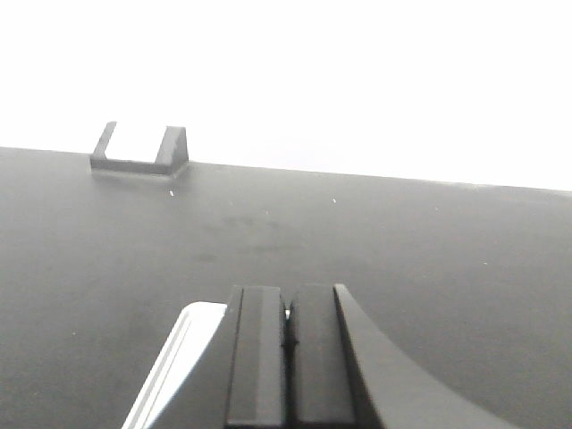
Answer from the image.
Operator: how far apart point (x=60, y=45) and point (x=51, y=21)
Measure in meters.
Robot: 0.041
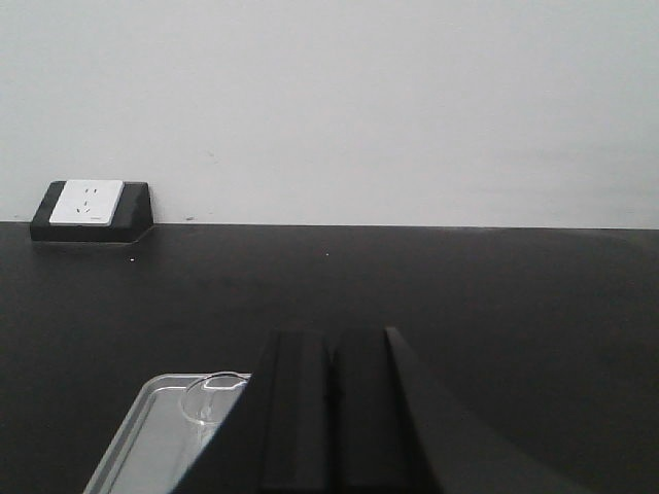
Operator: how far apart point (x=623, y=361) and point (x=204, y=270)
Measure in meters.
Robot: 0.474
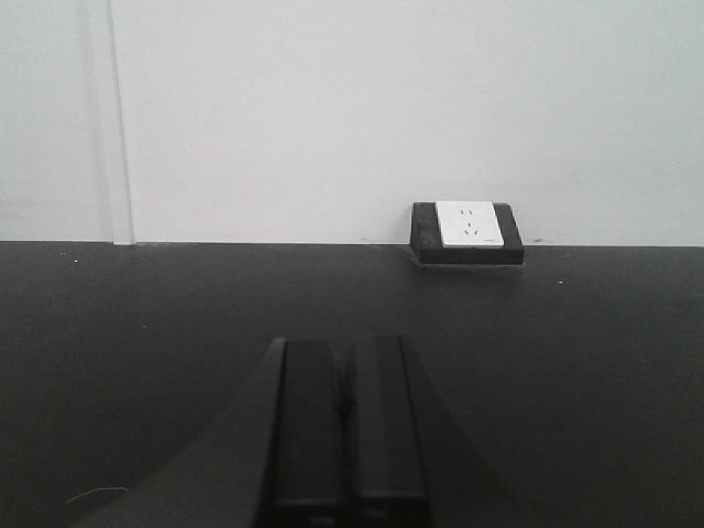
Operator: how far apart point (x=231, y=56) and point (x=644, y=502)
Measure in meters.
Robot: 0.678
